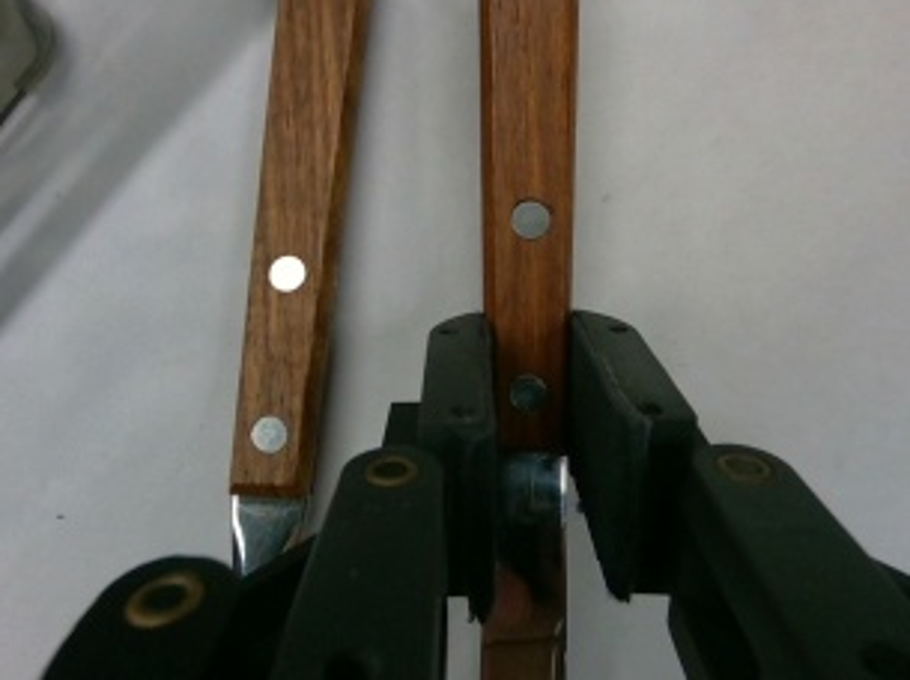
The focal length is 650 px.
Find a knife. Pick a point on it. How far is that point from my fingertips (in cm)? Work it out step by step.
Where the fingertips would meet: at (529, 365), depth ~ 11.4 cm
Knife: at (281, 478), depth ~ 10.6 cm
Forward = object depth - fingertip depth = 10.6 - 11.4 = -0.8 cm
Right of the fingertips ~ -4.1 cm
Down from the fingertips ~ 1.8 cm
Distance = sqrt(forward**2 + right**2 + down**2) = sqrt((-0.8)**2 + (-4.1)**2 + 1.8**2) = 4.5 cm
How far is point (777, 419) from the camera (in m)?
0.121
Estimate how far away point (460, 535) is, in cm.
7.2
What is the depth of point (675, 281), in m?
0.122
